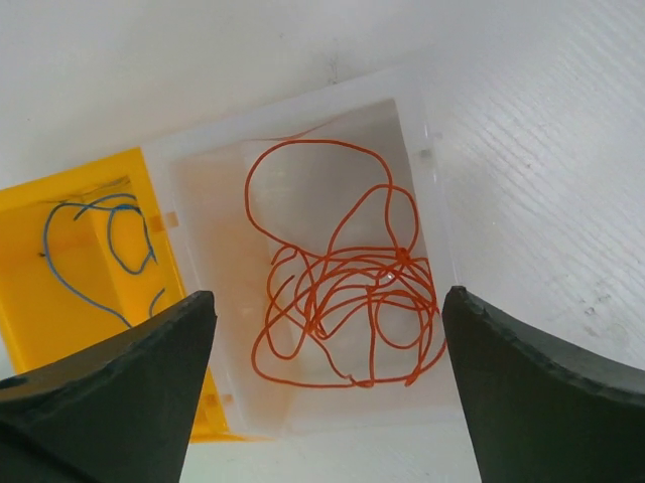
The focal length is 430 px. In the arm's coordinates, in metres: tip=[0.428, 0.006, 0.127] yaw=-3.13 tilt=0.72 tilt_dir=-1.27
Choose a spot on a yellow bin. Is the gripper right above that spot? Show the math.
Yellow bin: pixel (53, 324)
Spot straight below the gripper: (370, 237)
Offset right in the picture ≈ -0.177 m
Offset up in the picture ≈ -0.050 m
Picture right, in the arm's axes = (cos(yaw), sin(yaw)) = (cos(-3.13), sin(-3.13)) = (-1.000, -0.012)
Picture up, in the arm's axes = (-sin(yaw), cos(yaw)) = (0.012, -1.000)
Move = offset right × picture right + offset up × picture up = -0.177 × (-1.000, -0.012) + (-0.050) × (0.012, -1.000) = (0.176, 0.052) m
New position = tip + move = (0.428, 0.006) + (0.176, 0.052) = (0.604, 0.058) m
Distance to move = √(0.176² + 0.052²) = 0.184 m
Lined up (within 0.02 m)? 0.184 ≥ 0.02, so no
